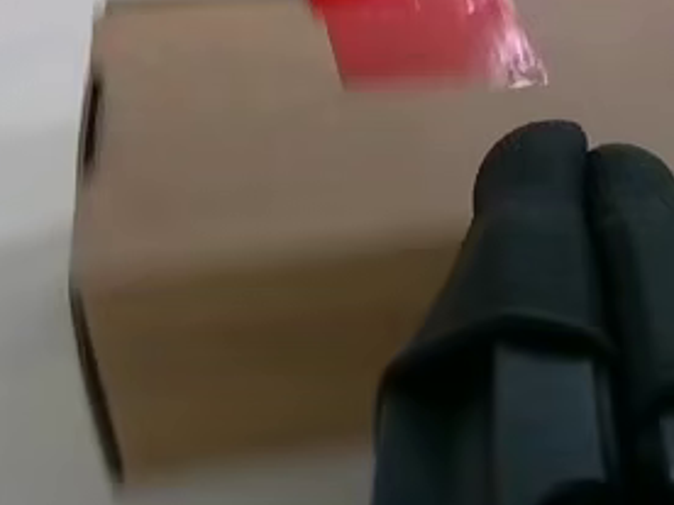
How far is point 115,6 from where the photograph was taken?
0.212 meters

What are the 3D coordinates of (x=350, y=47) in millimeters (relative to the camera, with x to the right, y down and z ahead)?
(3, -43, 202)

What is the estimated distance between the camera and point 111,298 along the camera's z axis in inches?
5.93

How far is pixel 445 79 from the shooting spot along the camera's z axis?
0.190 metres

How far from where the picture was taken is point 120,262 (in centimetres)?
14.9

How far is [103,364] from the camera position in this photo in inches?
6.25

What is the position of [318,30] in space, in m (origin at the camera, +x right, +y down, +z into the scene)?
(-0.004, -0.048, 0.207)

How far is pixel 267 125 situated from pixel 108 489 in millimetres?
75

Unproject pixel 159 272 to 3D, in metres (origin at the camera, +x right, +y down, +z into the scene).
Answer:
(-0.025, 0.002, 0.149)

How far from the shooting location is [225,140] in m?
0.174

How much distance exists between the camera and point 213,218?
6.10 inches

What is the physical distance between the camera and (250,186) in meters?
0.161

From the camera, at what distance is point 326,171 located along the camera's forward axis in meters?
0.164
